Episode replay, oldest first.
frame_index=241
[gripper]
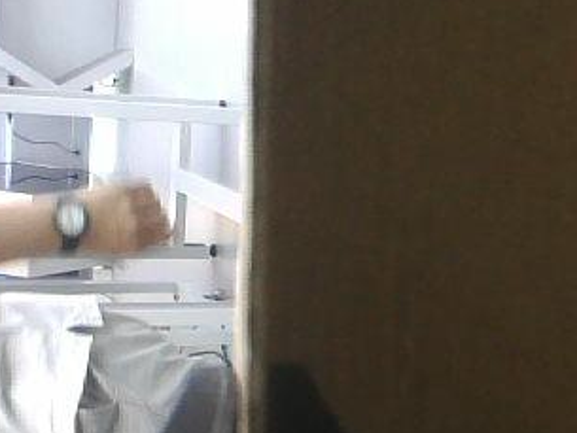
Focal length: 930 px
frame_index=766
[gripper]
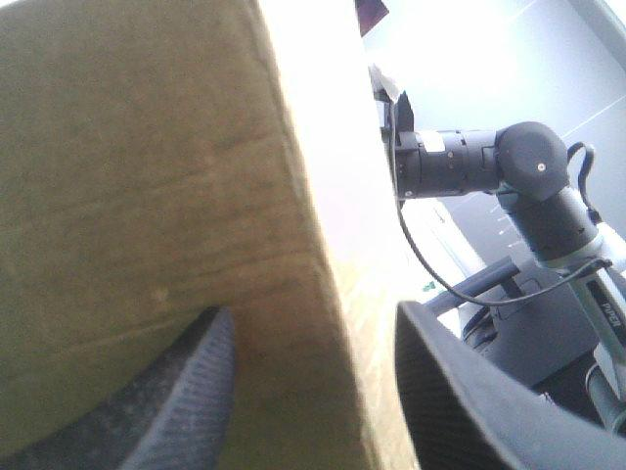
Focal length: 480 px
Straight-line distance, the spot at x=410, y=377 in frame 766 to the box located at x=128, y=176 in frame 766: 8 centimeters.
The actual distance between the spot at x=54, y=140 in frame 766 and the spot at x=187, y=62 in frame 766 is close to 4 centimeters.
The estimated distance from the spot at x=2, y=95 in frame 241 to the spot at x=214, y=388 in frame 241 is 229 centimeters.
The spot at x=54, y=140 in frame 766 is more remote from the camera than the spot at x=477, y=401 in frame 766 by 4 centimeters.
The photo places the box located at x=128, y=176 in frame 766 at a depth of 11 centimeters.
